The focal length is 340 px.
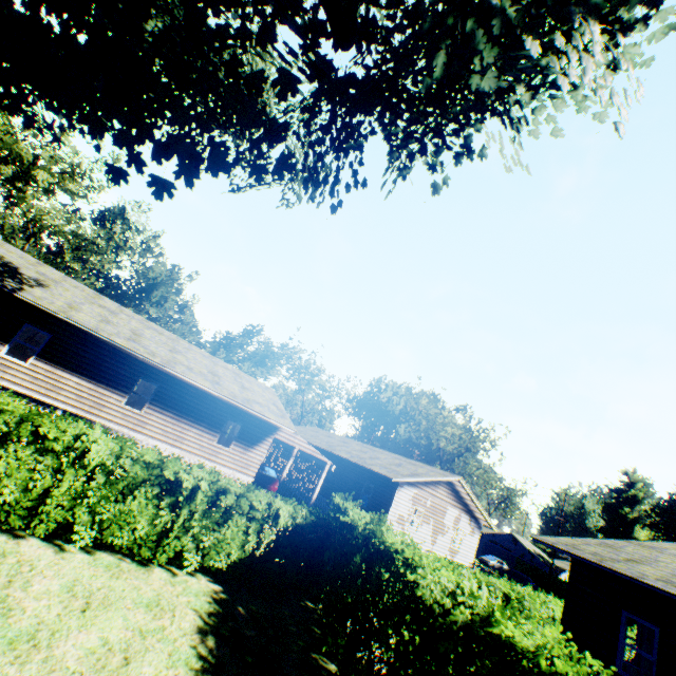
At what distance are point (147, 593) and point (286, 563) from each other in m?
3.92

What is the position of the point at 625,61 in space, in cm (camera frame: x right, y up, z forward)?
(586, 562, 688)

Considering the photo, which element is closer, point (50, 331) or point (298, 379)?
point (50, 331)

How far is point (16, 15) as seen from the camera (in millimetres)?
6383

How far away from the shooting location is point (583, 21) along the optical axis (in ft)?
21.5

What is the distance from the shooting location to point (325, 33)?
26.8 feet

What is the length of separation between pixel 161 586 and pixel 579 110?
1411cm

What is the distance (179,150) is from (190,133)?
0.50 m

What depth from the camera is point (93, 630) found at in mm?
5367

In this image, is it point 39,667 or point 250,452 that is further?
point 250,452

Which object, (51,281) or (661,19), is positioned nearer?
(661,19)

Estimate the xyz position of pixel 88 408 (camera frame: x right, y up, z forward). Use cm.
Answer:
(-1160, -326, 1570)

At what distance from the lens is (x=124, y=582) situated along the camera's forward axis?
688 cm

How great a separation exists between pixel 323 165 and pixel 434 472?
74.7ft

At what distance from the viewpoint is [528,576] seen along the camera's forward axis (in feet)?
136

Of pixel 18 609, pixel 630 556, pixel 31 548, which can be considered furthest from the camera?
pixel 630 556

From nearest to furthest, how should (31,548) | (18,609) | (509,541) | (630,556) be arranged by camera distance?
(18,609) → (31,548) → (630,556) → (509,541)

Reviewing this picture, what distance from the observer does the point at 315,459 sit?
24.6 metres

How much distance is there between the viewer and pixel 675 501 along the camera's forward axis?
5078 cm

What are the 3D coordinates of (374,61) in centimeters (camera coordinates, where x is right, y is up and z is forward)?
(92, 700, 856)

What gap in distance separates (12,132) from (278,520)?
31872 mm

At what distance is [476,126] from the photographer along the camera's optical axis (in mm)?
7168

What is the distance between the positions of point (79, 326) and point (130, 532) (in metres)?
10.9
